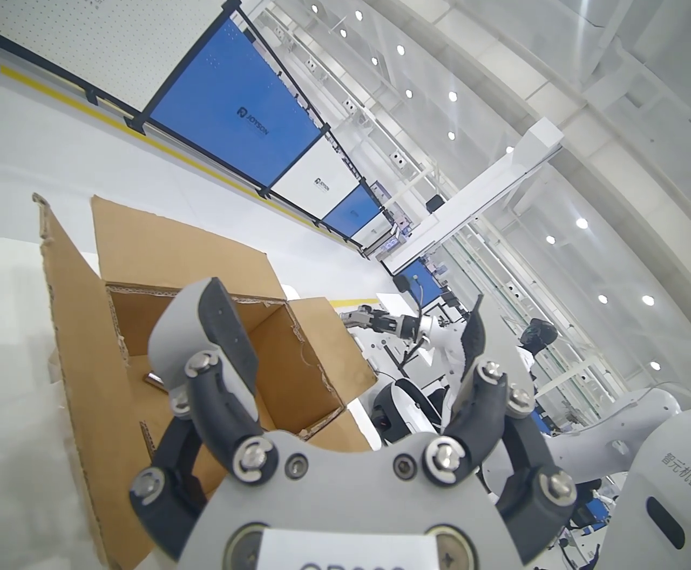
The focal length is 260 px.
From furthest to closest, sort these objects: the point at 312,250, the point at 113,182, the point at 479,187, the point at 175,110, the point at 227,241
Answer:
the point at 479,187
the point at 312,250
the point at 175,110
the point at 113,182
the point at 227,241

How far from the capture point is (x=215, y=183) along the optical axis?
7.629 ft

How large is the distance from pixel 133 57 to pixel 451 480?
2.55m

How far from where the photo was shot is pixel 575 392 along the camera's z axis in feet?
19.19

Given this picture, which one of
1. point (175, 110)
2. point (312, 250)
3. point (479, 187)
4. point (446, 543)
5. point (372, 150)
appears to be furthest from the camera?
point (372, 150)

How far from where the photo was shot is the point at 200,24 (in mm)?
1566

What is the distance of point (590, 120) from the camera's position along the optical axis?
3546mm

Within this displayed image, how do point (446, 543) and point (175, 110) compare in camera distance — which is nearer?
point (446, 543)

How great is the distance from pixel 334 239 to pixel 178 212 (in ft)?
10.41

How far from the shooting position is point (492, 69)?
13.101 feet

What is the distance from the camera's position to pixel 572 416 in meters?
5.79

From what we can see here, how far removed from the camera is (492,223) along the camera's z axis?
662.2cm

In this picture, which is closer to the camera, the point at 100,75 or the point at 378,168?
the point at 100,75

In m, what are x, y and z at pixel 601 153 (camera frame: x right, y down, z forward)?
(3.703, -1.955, 3.512)

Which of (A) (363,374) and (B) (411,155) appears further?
(B) (411,155)

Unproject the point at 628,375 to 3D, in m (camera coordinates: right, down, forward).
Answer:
(6.128, 2.004, 5.196)

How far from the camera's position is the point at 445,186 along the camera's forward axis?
6.23 m

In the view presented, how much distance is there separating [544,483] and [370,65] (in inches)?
309.94

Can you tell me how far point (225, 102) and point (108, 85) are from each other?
80.3 centimetres

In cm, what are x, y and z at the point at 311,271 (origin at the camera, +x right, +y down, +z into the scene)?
(-46.0, -16.5, 301.7)

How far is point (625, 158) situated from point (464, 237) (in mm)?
3706

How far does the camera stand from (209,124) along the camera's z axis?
2.16 meters

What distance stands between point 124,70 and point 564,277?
26.486 ft
